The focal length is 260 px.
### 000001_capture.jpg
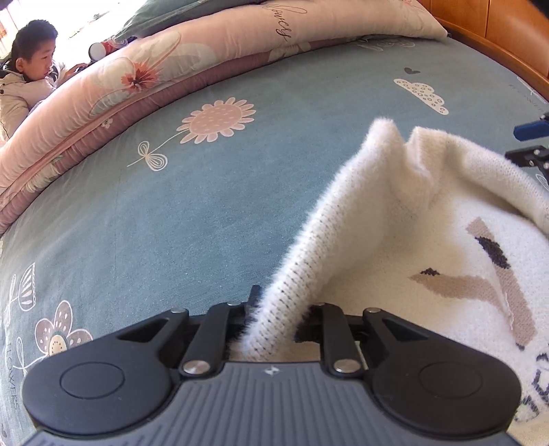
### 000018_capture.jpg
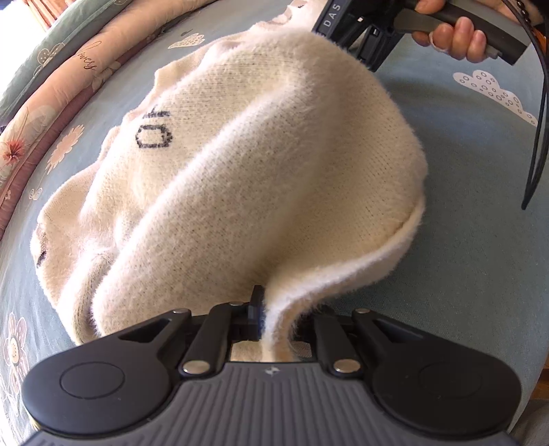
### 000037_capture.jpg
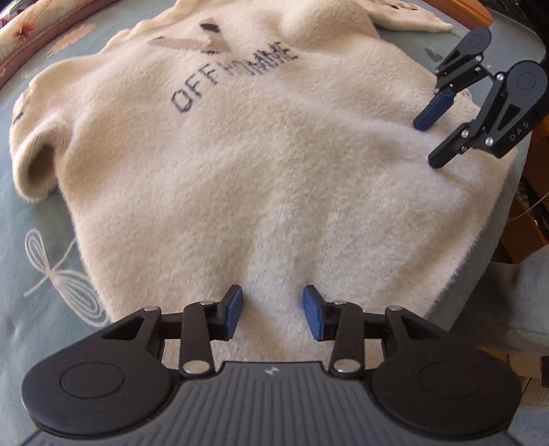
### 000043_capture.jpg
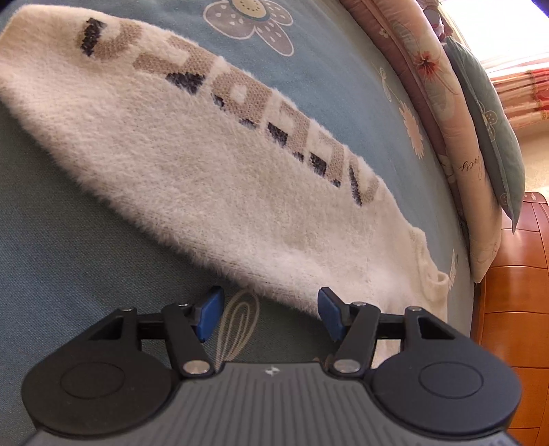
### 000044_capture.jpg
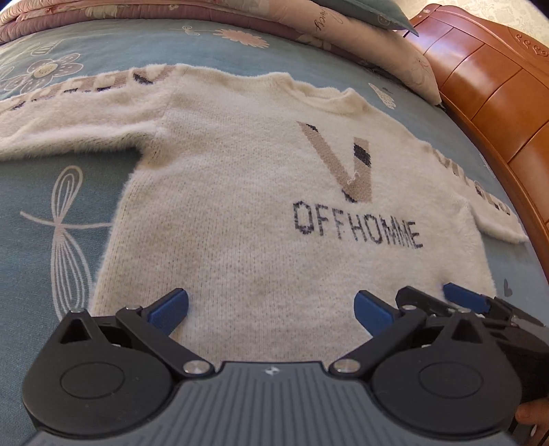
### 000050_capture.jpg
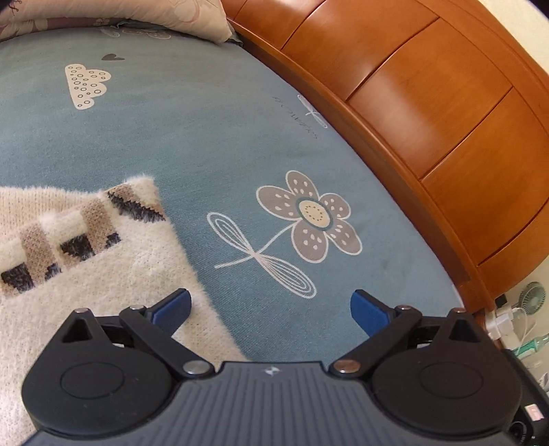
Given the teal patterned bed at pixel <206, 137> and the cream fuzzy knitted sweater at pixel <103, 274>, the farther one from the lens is the teal patterned bed.
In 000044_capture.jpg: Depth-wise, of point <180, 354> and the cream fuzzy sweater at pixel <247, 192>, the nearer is point <180, 354>.
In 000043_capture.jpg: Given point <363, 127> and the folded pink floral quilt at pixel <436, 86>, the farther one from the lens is the folded pink floral quilt at pixel <436, 86>.
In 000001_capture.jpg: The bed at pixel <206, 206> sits 0.321m from the camera.
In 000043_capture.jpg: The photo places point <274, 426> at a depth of 0.044m.
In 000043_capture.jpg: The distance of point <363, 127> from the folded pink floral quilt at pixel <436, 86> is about 0.438m.
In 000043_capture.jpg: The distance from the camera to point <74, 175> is 0.103m.
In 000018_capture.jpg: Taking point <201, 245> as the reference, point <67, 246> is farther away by 0.094m.
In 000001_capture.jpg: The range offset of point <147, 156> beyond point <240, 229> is 0.125m.
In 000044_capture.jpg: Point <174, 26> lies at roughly 0.470m from the camera.
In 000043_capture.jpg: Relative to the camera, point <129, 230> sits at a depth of 0.125m.
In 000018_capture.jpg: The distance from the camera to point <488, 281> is 0.137m.
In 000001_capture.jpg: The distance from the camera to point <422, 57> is 0.463m.
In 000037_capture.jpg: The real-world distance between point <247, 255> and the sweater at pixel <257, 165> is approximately 0.068m.
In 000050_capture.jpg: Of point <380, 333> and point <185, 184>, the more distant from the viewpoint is point <185, 184>.
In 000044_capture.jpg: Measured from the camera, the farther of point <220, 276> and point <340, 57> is point <340, 57>.
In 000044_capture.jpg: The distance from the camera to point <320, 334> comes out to 0.158m.
